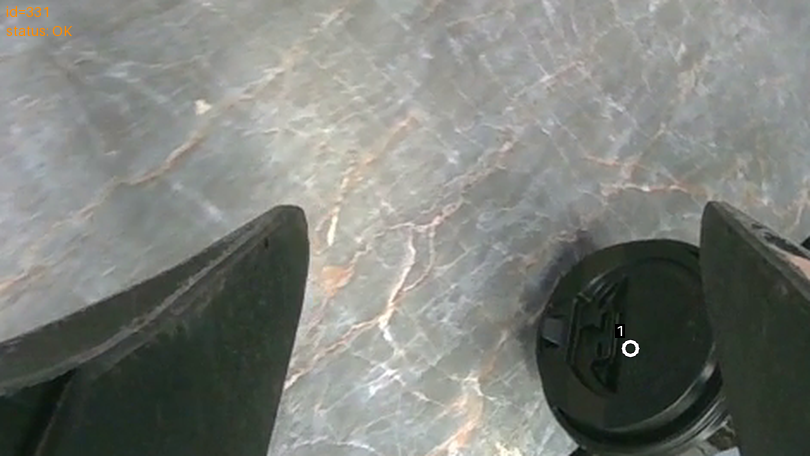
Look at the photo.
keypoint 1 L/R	Right.
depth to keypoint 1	28.3cm.
